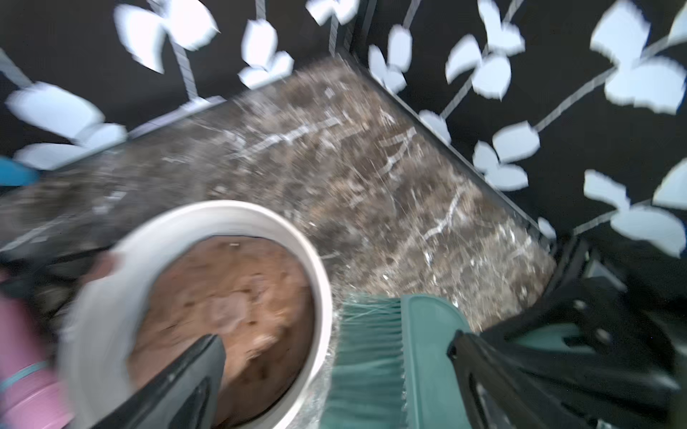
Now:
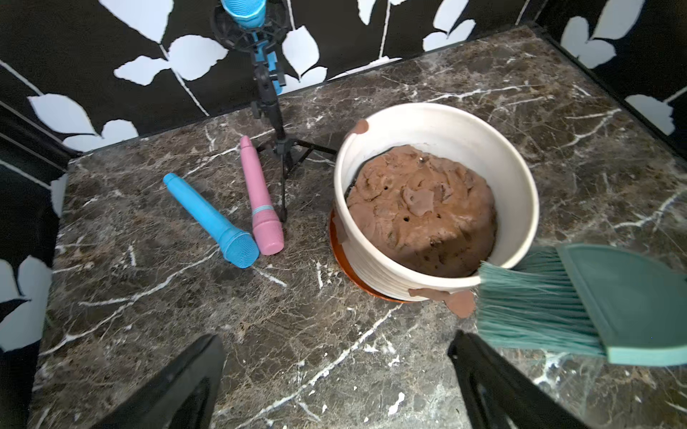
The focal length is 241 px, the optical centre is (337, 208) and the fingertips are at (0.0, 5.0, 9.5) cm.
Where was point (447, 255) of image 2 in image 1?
[269, 364]
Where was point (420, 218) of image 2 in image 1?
[232, 334]
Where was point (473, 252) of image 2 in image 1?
[294, 352]
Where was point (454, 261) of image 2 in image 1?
[277, 371]
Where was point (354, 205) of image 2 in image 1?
[142, 349]
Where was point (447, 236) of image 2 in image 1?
[265, 343]
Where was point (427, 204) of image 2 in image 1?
[238, 312]
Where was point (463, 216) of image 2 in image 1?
[281, 311]
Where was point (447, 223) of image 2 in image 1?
[264, 327]
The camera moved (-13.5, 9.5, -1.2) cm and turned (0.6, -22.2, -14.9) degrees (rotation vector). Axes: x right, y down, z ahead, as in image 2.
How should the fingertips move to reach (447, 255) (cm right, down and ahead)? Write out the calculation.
Same point in image 1: (269, 364)
Lens distortion: small
With the camera's turn undone = (269, 364) rotated by (-0.6, 22.2, 14.9) degrees = (327, 348)
Disparity in x = 327 − 447 = -120 px
Pixels from centre = 327 − 337 = -10 px
Depth = (focal length × move right − pixels from centre × move ahead) ÷ disparity = (241 × (-13.5) − (-10) × (-1.2)) ÷ (-120) = (-3253.5 − 12) ÷ (-120) = -3265.5 ÷ (-120) = 27.2 cm
Right of the camera ≈ 12.4 cm
Down from the camera ≈ 5.0 cm
From the fingertips = (right, down, depth) − fingertips = (12.4, 5.0, 27.2) − (0.0, 5.0, 9.5) = (12.4, 0.0, 17.7) cm
Between the fingers? no
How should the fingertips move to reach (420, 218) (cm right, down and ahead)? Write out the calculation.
Same point in image 1: (232, 334)
Lens distortion: small
With the camera's turn undone = (232, 334) rotated by (-0.6, 22.2, 14.9) degrees = (305, 307)
Disparity in x = 305 − 420 = -115 px
Pixels from centre = 305 − 337 = -32 px
Depth = (focal length × move right − pixels from centre × move ahead) ÷ disparity = (241 × (-13.5) − (-32) × (-1.2)) ÷ (-115) = (-3253.5 − 38.4) ÷ (-115) = -3291.9 ÷ (-115) = 28.6 cm
Right of the camera = (x − centre x) × depth ÷ focal length = (420 − 337) × 28.6 ÷ 241 = 9.8 cm
Down from the camera = (y − centre y) × depth ÷ focal length = (218 − 208) × 28.6 ÷ 241 = 1.2 cm
From the fingertips = (right, down, depth) − fingertips = (9.8, 1.2, 28.6) − (0.0, 5.0, 9.5) = (9.8, -3.8, 19.1) cm
Between the fingers? no
